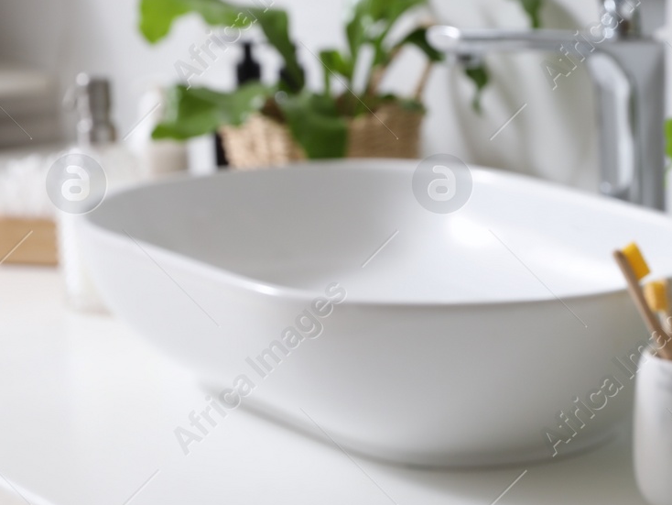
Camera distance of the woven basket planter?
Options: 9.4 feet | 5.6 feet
5.6 feet
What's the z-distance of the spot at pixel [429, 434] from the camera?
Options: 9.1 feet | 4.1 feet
4.1 feet
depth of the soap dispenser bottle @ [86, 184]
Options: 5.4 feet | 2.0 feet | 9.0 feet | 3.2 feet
5.4 feet
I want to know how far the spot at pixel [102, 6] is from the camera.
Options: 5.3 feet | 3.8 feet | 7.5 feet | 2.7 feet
7.5 feet
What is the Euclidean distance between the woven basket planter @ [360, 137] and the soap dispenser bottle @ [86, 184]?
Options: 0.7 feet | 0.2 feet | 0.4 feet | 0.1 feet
0.7 feet
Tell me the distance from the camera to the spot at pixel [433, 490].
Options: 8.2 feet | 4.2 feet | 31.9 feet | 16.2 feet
4.2 feet
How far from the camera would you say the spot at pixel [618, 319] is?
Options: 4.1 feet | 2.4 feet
4.1 feet
